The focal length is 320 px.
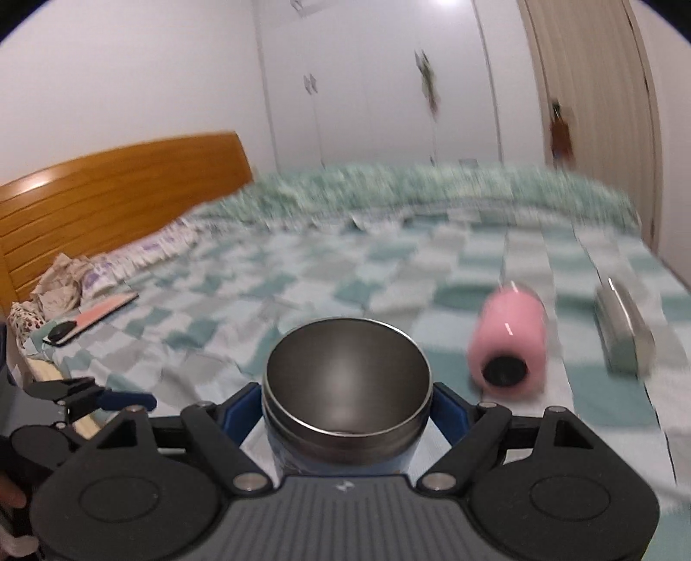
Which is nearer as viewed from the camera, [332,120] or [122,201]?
[122,201]

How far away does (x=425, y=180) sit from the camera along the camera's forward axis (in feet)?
3.212

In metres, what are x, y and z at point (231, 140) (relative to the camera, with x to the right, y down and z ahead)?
(-0.775, -1.170, 1.870)

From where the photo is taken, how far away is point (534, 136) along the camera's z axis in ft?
5.013

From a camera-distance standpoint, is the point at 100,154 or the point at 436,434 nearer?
the point at 436,434

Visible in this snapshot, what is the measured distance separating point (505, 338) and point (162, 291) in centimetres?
80.9

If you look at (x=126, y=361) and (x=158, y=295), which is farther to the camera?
(x=158, y=295)

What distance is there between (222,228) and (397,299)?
969mm

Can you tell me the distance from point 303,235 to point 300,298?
475mm

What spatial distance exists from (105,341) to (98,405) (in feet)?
1.438

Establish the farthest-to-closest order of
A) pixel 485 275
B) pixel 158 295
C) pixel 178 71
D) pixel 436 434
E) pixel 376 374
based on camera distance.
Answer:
1. pixel 178 71
2. pixel 158 295
3. pixel 485 275
4. pixel 436 434
5. pixel 376 374

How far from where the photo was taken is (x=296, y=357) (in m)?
0.145

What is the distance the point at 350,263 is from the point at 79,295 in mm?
960

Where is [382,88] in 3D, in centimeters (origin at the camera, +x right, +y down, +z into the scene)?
(25.6, -151.8, 179.2)

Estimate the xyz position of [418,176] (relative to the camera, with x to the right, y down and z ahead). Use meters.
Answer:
(0.249, -0.461, 1.009)

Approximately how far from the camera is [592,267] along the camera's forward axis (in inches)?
19.17

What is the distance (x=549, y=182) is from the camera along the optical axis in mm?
795

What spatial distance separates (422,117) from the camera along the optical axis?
179.2cm

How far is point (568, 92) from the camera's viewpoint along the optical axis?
4.151ft

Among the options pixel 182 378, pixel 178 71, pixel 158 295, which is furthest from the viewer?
pixel 178 71

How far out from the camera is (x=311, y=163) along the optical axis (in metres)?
2.293

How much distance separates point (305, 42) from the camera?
1.791 metres

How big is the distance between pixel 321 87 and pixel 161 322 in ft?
7.178
